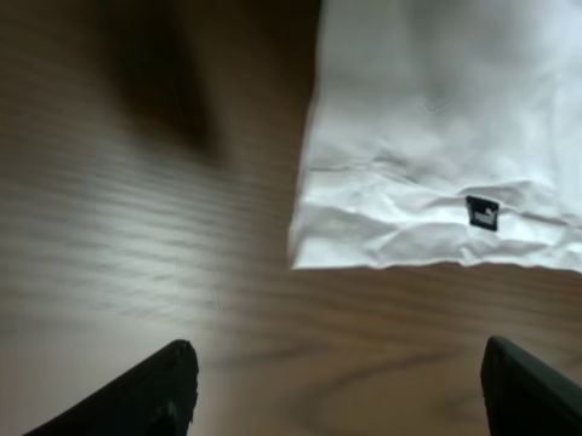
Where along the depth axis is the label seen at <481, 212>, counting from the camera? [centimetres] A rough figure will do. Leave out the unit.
16
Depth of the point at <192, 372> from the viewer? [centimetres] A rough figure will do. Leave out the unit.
10
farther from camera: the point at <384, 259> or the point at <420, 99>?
point at <384, 259>
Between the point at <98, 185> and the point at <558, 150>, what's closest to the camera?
point at <98, 185>
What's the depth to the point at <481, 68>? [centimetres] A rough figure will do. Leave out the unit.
14
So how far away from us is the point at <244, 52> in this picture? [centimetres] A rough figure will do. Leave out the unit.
12
